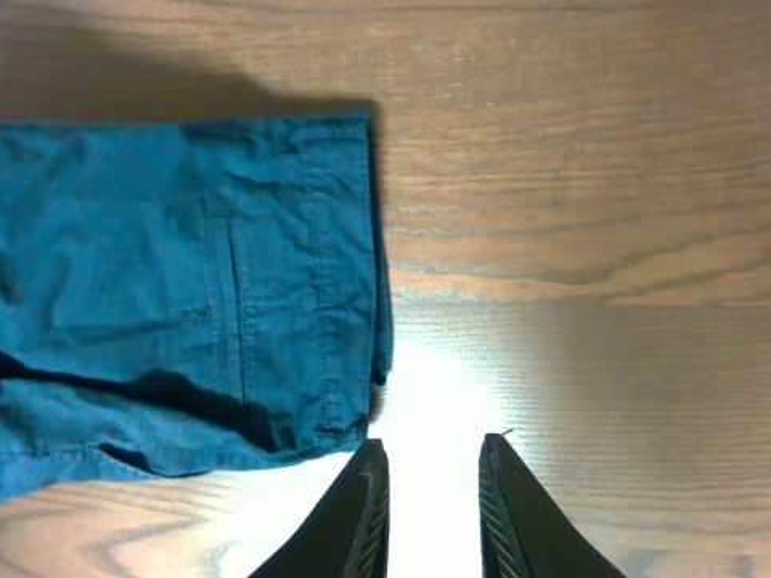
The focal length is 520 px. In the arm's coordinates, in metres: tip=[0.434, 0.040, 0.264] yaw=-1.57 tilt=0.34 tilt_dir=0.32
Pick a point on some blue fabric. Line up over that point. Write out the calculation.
Blue fabric: pixel (158, 331)
Going straight down, the gripper lands at: (476, 296)
Offset right in the picture ≈ -0.226 m
Offset up in the picture ≈ -0.026 m
Picture right, in the arm's axes = (cos(yaw), sin(yaw)) = (cos(-1.57), sin(-1.57)) = (0.001, -1.000)
Picture up, in the arm's axes = (-sin(yaw), cos(yaw)) = (1.000, 0.001)
Move = offset right · picture right + offset up · picture up = -0.226 · (0.001, -1.000) + (-0.026) · (1.000, 0.001) = (-0.026, 0.226) m
Goal = tip + move = (0.434, 0.040) + (-0.026, 0.226) = (0.408, 0.266) m
Distance to move = √((-0.026)² + 0.226²) = 0.227 m
Already lined up (within 0.02 m)? 0.227 ≥ 0.02, so no
